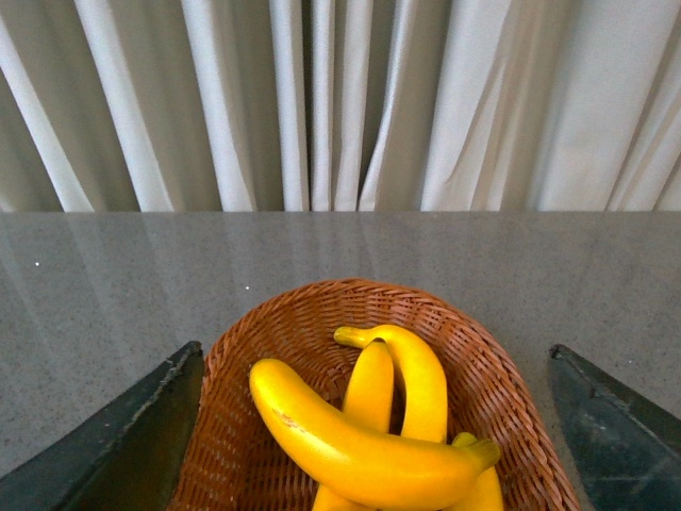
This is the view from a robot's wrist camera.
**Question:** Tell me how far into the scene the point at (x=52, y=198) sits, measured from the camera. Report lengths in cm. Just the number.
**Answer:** 67.1

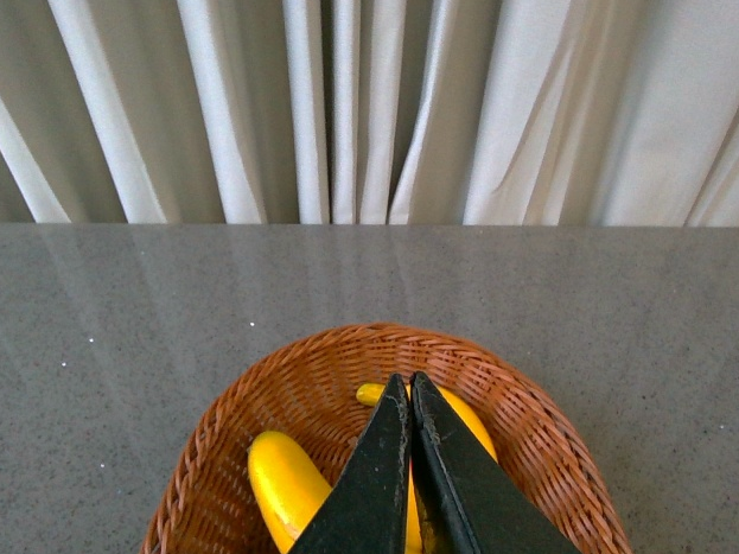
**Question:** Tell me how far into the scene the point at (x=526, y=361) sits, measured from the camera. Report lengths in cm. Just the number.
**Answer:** 41.0

